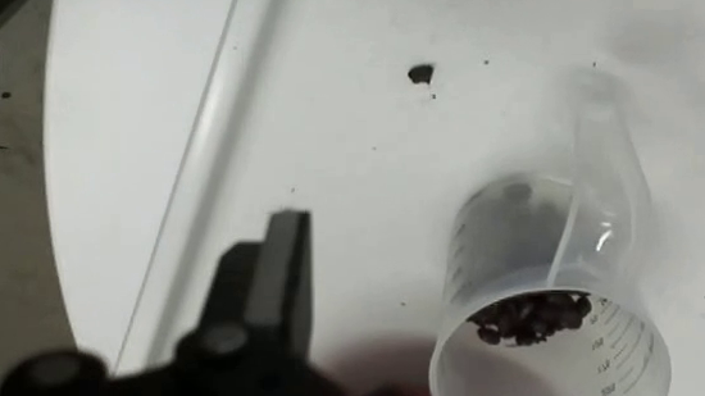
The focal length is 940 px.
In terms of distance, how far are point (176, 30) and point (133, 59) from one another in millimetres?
22

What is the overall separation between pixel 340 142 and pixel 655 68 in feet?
0.42

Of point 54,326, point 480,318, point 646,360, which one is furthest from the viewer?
point 54,326

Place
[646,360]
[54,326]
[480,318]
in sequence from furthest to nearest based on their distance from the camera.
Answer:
[54,326]
[480,318]
[646,360]

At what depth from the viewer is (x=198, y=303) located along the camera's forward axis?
1.423 feet

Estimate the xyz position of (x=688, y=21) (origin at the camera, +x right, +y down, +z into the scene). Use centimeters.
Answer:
(12.8, -6.7, 35.0)

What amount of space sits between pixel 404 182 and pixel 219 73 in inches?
3.53

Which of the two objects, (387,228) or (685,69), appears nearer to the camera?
(685,69)

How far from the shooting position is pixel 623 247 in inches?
13.61

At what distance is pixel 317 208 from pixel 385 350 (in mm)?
85

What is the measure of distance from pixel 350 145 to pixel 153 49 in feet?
0.29

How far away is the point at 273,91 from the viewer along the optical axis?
37.5 centimetres

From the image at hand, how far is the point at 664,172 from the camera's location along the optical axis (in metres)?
0.39

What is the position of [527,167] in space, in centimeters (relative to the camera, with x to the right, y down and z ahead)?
(7.3, -1.3, 38.8)

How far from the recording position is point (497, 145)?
1.257 feet

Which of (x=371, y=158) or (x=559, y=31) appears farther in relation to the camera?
(x=371, y=158)

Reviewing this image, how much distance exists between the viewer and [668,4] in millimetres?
346

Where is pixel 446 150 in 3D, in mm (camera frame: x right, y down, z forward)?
(39, -20, 386)

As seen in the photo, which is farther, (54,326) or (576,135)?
(54,326)

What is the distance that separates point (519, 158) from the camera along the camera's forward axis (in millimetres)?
386

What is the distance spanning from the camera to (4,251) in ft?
4.50

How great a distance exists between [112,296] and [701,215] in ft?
0.87

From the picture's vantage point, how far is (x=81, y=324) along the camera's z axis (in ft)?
1.47
